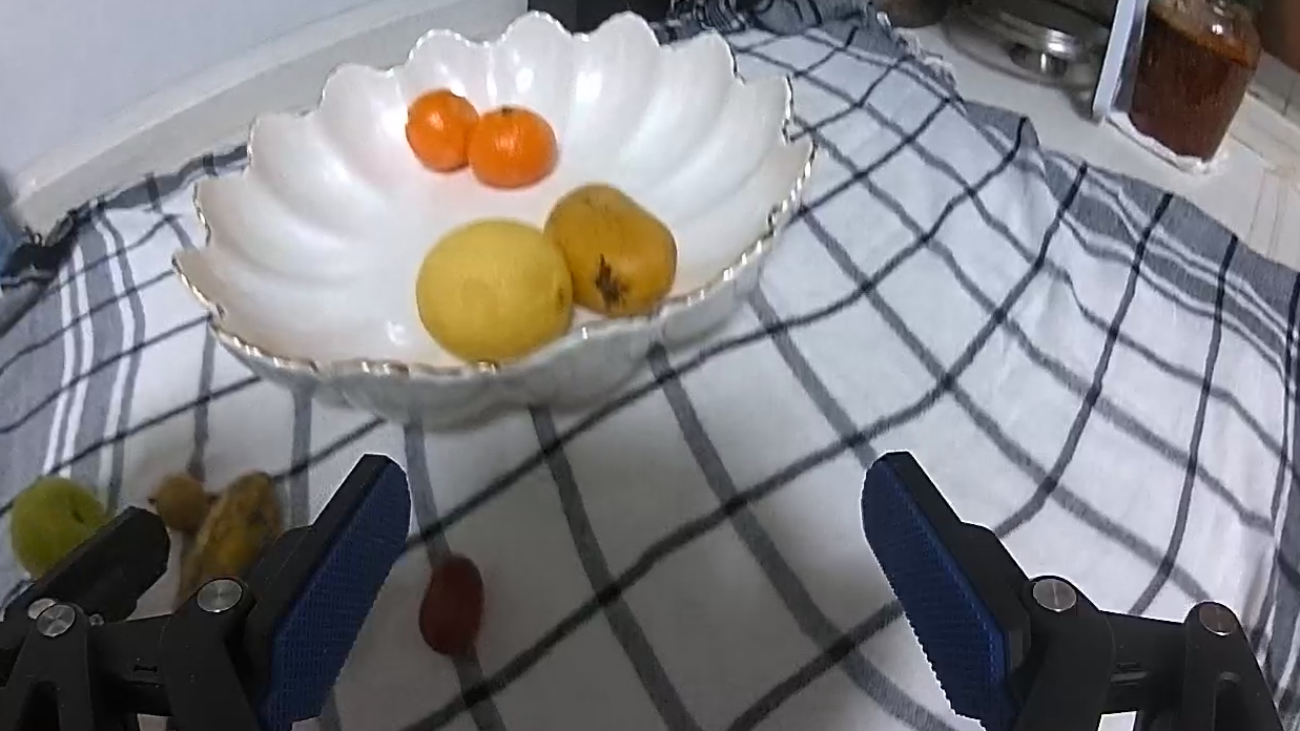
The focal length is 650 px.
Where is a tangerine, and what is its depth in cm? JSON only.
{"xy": [441, 119], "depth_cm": 33.9}
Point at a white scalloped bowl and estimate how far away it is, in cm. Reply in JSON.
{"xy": [318, 237], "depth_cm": 31.1}
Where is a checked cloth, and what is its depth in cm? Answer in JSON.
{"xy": [698, 712], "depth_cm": 15.7}
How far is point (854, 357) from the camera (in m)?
0.254
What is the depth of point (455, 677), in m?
0.167
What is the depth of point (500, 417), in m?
0.243
